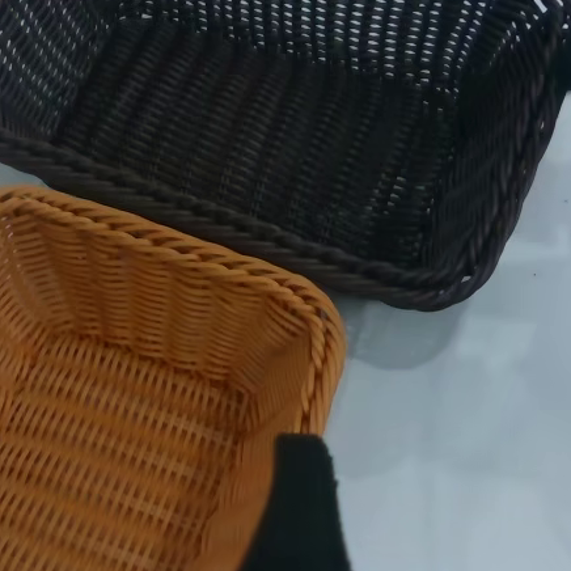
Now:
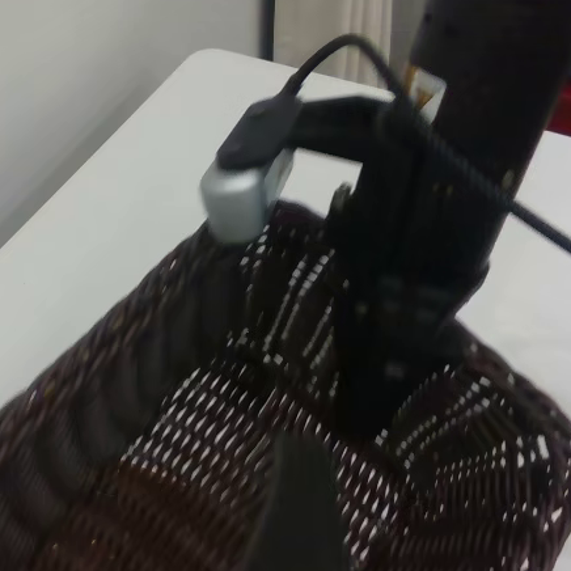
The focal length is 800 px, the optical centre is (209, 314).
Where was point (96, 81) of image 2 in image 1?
out of view
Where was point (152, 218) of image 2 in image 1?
out of view
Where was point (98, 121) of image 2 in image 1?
out of view
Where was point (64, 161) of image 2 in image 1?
out of view
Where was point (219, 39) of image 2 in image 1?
out of view
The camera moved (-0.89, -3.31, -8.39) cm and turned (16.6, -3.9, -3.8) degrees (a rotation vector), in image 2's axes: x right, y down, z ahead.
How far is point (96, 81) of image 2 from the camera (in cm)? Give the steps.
Same point in image 1: out of view, so can't triangulate
Estimated depth ≈ 88.6 cm
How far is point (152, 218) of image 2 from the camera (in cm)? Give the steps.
Same point in image 1: out of view, so can't triangulate
Estimated depth ≈ 74.2 cm
